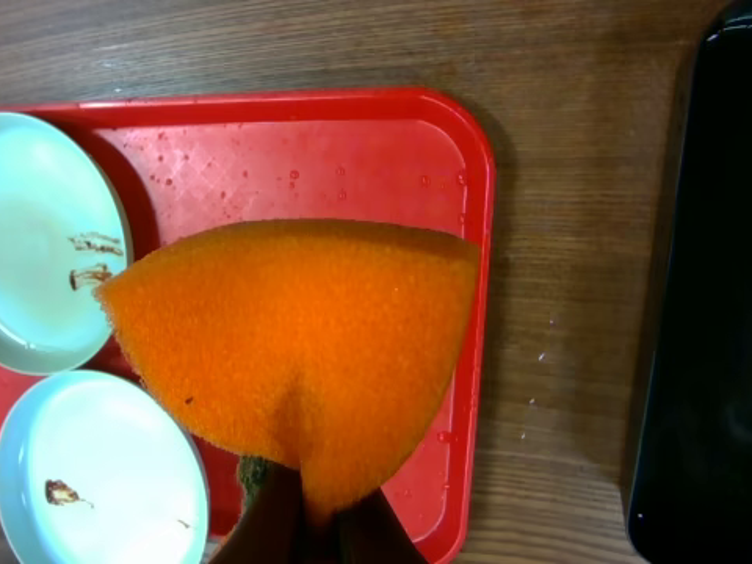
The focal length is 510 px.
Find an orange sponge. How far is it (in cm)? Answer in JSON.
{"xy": [290, 320], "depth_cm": 7.7}
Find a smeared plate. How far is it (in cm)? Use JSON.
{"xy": [22, 232], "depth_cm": 37.0}
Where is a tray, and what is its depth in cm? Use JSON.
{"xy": [375, 155], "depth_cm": 29.0}
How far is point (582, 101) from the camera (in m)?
0.258
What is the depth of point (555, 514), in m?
0.303
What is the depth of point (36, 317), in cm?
38.1
